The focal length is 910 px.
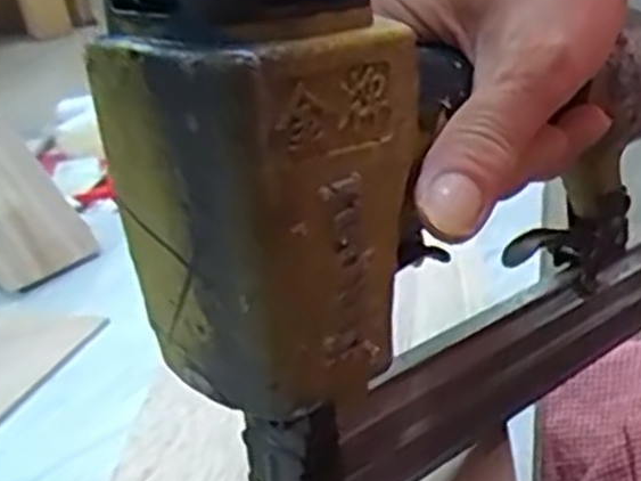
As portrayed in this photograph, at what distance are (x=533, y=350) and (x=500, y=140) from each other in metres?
0.10

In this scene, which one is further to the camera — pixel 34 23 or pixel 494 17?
pixel 34 23

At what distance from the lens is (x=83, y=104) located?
1.12 metres

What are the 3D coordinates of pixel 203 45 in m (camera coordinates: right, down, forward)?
(-0.023, -0.038, 0.184)

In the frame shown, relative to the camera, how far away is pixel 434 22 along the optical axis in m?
0.25

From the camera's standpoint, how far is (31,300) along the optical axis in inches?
25.89

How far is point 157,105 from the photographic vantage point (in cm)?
19.2

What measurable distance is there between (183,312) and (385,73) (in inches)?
2.82

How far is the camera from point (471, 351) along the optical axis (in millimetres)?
287

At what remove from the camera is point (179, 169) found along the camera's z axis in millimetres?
195

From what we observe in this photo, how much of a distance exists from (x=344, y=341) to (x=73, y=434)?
12.83 inches

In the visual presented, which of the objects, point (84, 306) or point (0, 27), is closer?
point (84, 306)

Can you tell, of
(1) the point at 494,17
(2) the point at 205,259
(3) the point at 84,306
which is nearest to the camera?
(2) the point at 205,259

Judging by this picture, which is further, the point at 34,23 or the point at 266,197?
the point at 34,23

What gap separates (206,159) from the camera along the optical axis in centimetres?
19.0

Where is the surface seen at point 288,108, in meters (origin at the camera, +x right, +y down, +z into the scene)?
(-0.006, -0.027, 0.188)

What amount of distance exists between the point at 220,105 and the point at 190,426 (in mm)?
196

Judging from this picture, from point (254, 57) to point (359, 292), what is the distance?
0.201 ft

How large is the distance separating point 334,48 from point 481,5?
69mm

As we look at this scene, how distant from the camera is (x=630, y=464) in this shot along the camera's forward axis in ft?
1.60

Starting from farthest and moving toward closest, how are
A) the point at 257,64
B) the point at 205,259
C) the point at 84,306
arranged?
the point at 84,306 → the point at 205,259 → the point at 257,64

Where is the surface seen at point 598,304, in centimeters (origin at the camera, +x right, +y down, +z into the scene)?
(10.4, 2.4, 33.0)

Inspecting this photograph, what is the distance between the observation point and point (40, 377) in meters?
0.56
